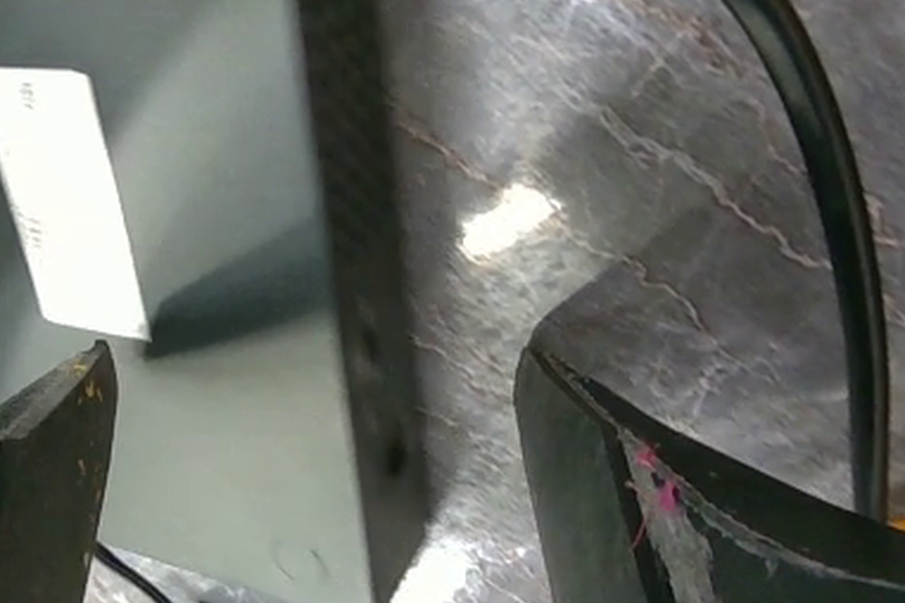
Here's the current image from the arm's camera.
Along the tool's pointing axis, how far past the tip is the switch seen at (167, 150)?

1.3 cm

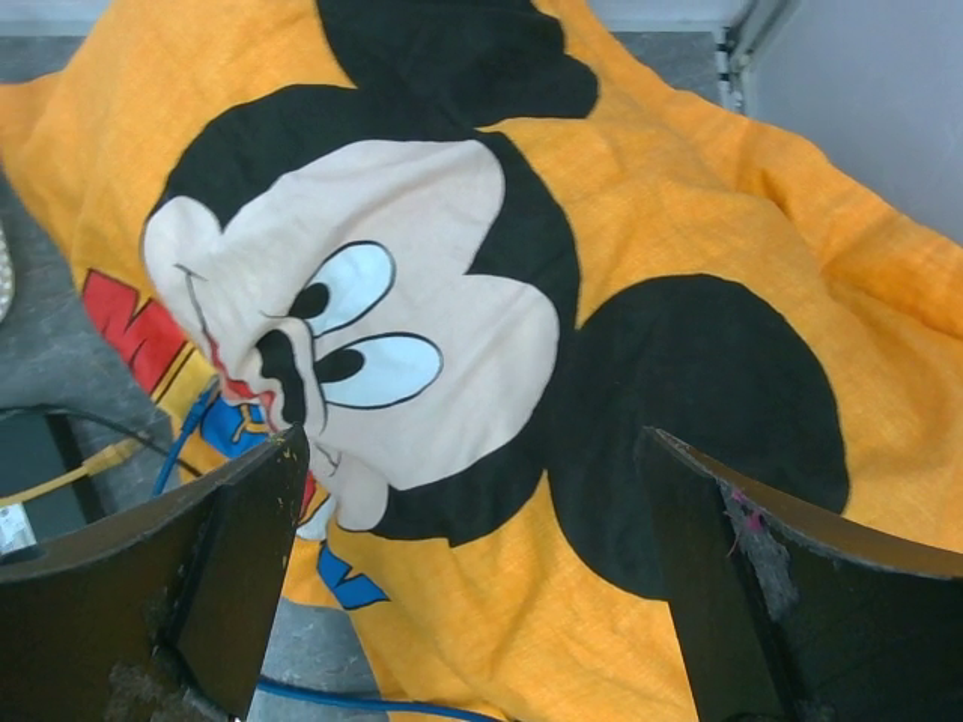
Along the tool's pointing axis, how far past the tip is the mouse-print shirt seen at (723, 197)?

16.0 cm

